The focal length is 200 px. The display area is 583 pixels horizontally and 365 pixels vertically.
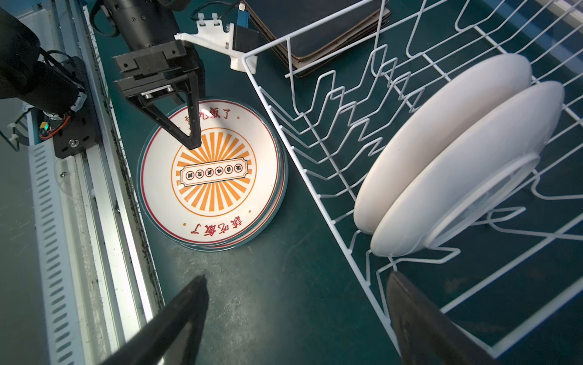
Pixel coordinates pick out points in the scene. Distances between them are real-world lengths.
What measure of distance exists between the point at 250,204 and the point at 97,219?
24.2 centimetres

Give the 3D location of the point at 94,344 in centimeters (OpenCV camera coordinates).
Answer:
(-25.2, 20.7, 26.1)

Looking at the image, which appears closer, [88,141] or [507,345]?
[507,345]

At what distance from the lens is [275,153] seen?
1.011ft

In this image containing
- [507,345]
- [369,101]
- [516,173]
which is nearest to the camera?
[507,345]

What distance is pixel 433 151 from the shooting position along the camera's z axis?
0.141 m

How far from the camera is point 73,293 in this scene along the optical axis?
28.0 centimetres

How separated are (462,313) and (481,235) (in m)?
0.096

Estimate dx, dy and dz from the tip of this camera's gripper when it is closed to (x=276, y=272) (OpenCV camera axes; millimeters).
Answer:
(-22, 77, 181)

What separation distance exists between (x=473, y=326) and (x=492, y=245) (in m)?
0.097

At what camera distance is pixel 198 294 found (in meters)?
0.092

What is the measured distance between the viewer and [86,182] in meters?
0.330

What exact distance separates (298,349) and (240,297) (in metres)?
0.093

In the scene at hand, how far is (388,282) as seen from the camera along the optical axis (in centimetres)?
9.2

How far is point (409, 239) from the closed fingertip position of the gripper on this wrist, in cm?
13.1

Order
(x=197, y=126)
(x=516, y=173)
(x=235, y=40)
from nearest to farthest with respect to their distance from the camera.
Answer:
(x=516, y=173) < (x=235, y=40) < (x=197, y=126)

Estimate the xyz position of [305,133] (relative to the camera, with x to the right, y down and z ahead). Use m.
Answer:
(0.021, -0.057, 0.331)

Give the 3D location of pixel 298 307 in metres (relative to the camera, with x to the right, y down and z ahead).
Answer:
(0.009, 0.164, 0.263)

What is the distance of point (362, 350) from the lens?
0.245 meters

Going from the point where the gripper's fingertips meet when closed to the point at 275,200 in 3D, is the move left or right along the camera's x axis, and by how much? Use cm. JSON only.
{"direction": "left", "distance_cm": 2.4}

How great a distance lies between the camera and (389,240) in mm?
179

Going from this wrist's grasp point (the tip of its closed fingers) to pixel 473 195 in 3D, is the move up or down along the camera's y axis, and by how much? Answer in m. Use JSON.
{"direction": "up", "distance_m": 0.033}

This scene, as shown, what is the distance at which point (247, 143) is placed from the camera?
1.050 ft

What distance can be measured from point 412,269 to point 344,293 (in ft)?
0.302

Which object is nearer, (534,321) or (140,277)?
(534,321)

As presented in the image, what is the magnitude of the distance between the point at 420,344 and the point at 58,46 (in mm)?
709
